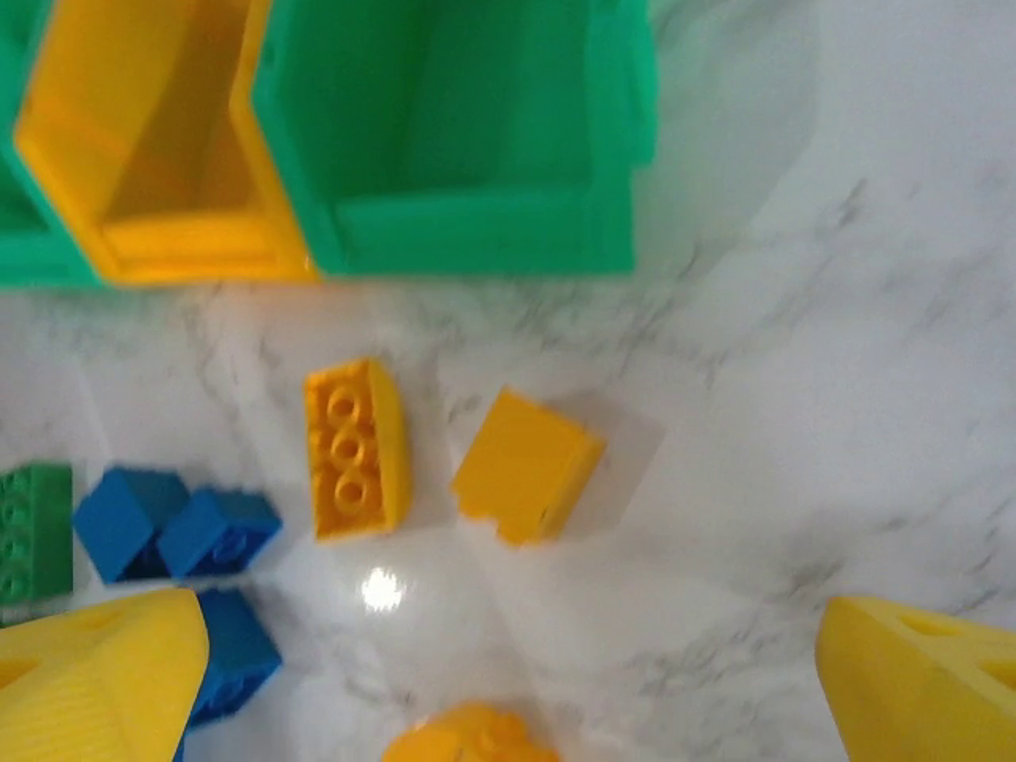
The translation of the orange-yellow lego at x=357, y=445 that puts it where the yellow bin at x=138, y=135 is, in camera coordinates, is 114mm to the left, 137mm up and 52mm forward.
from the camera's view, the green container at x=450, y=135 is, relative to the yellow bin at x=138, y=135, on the right.
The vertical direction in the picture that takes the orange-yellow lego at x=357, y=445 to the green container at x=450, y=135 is up.
